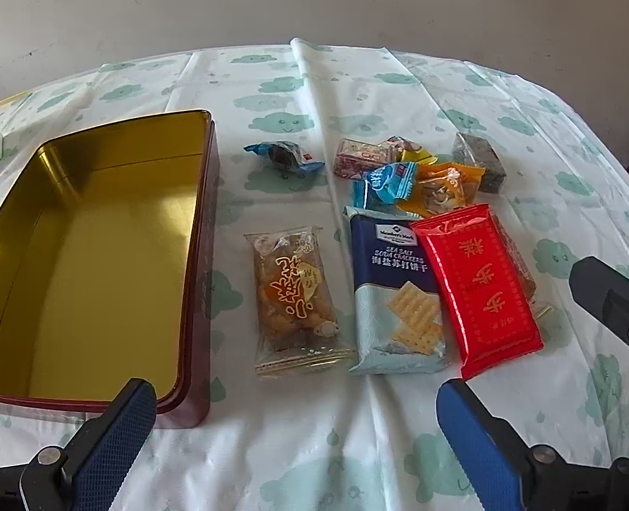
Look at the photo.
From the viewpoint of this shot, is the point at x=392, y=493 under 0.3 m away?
yes

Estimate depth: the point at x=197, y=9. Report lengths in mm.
917 mm

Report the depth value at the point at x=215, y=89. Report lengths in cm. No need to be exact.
40 cm

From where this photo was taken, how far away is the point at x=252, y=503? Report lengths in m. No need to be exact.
0.14 m

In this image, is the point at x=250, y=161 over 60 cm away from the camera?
no

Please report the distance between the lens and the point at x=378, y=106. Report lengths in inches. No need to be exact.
15 in

